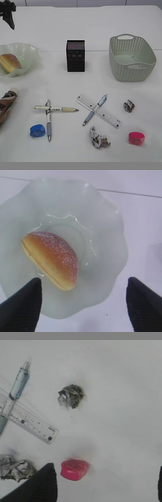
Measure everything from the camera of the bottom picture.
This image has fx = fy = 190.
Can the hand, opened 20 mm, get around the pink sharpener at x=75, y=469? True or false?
false
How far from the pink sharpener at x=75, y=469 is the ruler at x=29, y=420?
112 mm
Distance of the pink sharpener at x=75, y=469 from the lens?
287 mm
